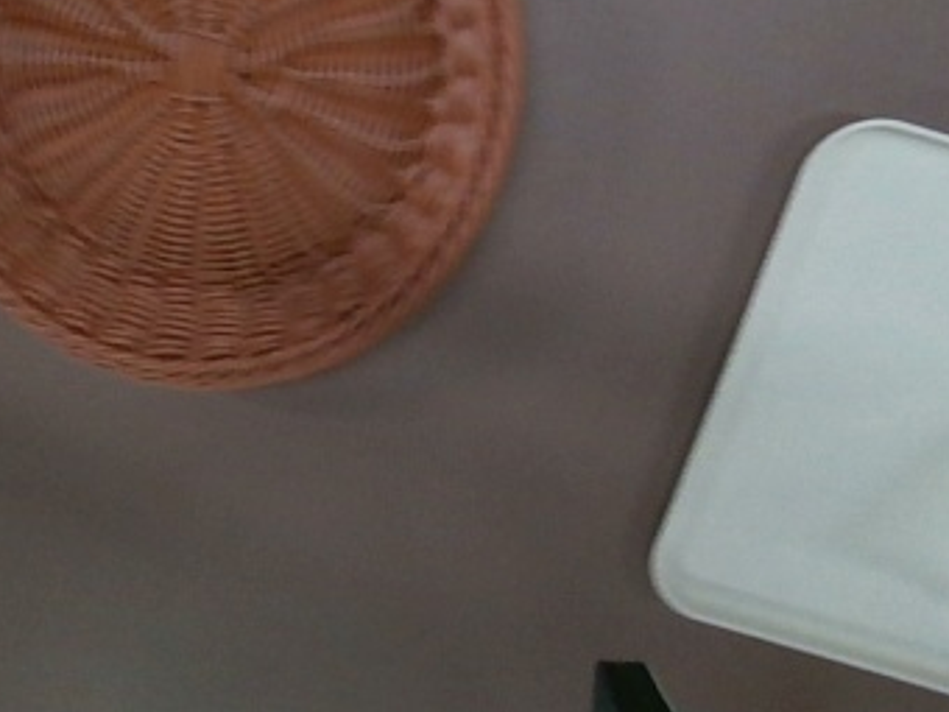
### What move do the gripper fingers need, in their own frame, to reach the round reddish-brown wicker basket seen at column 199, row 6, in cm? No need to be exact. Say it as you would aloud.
six centimetres left, fourteen centimetres up, thirty-six centimetres forward

